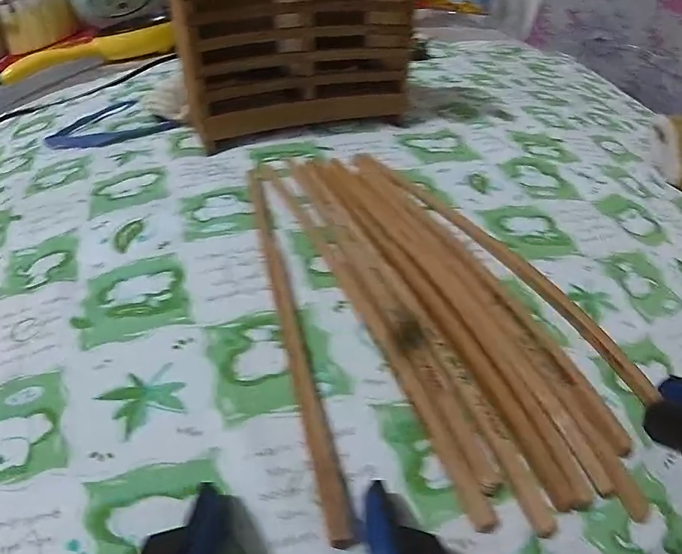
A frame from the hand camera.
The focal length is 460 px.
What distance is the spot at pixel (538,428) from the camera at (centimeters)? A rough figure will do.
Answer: 13 cm
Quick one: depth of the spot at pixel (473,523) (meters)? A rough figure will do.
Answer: 0.11 m
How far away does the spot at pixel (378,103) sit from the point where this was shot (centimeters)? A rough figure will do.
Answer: 30 cm
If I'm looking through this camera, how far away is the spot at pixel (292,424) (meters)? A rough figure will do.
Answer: 0.13 m
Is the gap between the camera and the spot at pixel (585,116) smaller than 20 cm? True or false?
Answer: False
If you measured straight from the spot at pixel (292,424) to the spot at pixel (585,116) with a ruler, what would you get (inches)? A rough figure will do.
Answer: 16 in
